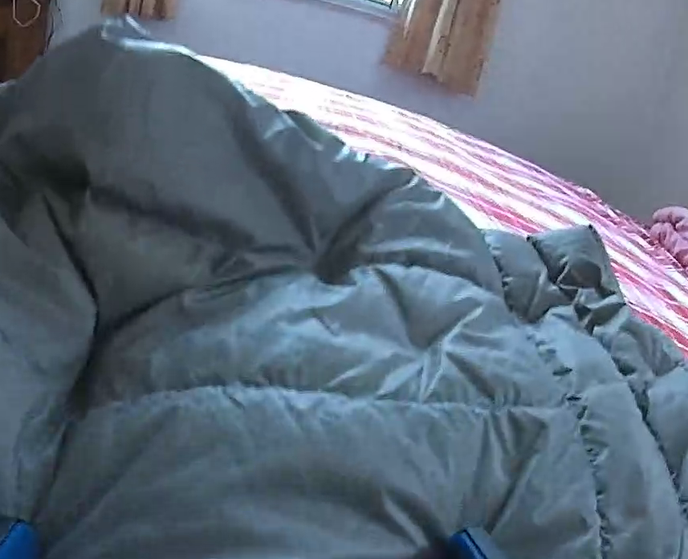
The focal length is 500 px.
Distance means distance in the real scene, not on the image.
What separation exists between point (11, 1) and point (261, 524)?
6.683ft

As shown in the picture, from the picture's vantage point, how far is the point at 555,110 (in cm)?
192.7

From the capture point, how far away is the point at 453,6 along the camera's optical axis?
1747 mm

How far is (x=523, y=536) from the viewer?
100 millimetres

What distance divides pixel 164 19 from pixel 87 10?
0.36m

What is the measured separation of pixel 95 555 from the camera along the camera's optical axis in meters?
0.07

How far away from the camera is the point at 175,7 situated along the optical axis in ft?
5.84

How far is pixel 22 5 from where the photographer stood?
1395 mm

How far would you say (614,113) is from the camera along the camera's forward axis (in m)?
1.88

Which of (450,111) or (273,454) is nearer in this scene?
(273,454)

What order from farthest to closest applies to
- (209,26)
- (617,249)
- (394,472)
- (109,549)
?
(209,26) > (617,249) > (394,472) > (109,549)

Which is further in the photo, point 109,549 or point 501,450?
point 501,450

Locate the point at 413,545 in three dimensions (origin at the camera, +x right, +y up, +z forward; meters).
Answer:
(0.017, -0.054, 0.092)

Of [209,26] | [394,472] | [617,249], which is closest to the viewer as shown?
[394,472]

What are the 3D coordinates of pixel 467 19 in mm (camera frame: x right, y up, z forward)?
(537, 1060, 1755)

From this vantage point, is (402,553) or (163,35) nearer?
(402,553)

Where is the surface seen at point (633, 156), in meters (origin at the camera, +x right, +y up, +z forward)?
(1.334, 0.628, 1.938)

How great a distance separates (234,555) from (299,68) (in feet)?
6.86

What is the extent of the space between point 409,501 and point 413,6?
208.3 cm

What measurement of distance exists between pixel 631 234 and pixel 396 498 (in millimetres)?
1108

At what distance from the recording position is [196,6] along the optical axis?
5.990 ft

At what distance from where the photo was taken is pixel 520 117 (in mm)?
1964
